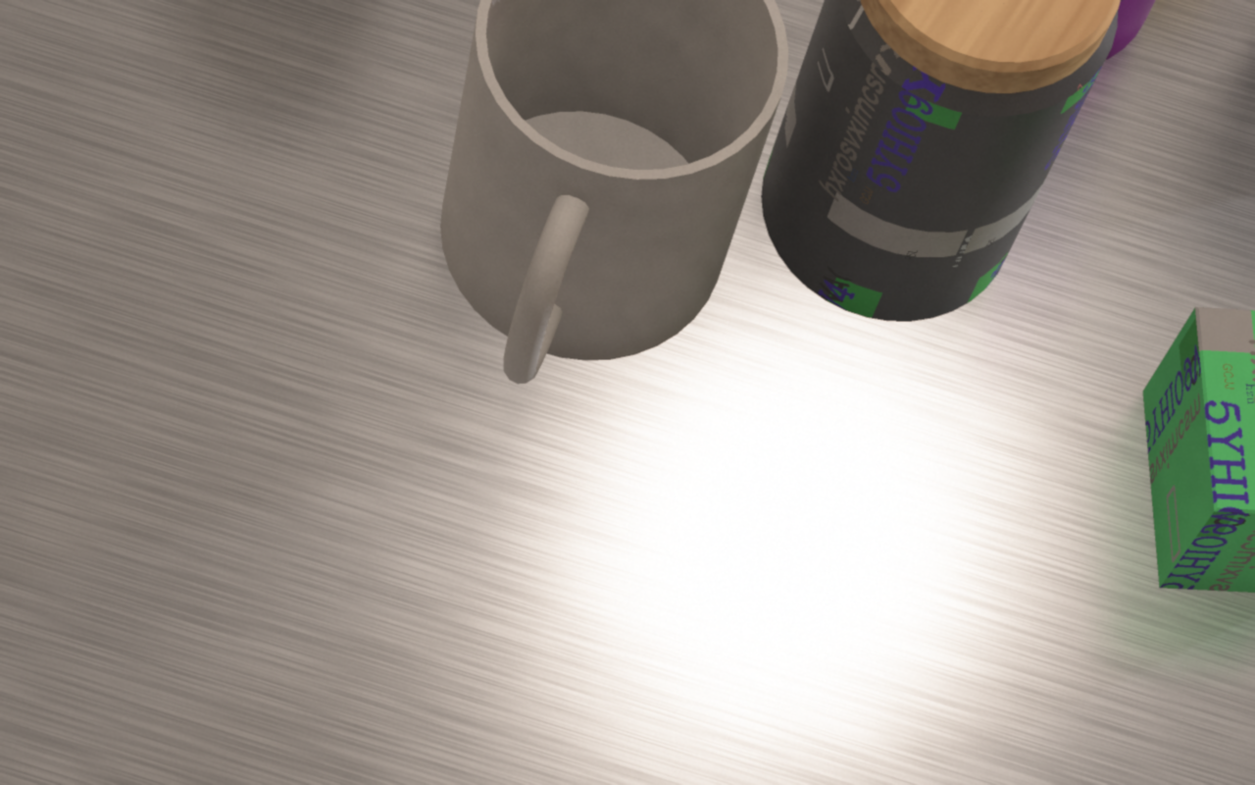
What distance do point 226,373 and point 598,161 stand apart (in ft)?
0.452

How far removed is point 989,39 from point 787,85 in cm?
17.0

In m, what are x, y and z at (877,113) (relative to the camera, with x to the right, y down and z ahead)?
(0.071, -0.079, 0.944)

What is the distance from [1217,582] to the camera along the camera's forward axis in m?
1.011

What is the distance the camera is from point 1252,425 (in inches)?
38.47

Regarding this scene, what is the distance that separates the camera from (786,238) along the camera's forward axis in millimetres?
1031

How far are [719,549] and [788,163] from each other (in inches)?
4.67

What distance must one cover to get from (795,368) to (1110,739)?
149mm

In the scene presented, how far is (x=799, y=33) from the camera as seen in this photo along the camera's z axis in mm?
1086

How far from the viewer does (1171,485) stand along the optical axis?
1008 millimetres

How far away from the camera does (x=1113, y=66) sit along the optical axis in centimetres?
109.8

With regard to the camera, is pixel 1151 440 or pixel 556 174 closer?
pixel 556 174

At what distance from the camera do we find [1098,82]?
3.589ft

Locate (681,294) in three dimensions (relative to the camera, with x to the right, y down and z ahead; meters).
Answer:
(0.016, -0.029, 1.003)

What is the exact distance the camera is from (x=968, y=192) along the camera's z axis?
38.00 inches

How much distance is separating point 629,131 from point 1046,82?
0.576 feet

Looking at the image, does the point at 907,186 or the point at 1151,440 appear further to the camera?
the point at 1151,440

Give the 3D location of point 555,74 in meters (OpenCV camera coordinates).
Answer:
(-0.022, -0.098, 1.033)

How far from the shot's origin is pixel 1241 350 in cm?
98.8

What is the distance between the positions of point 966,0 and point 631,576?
20.1 cm

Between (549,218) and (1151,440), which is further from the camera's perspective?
(1151,440)
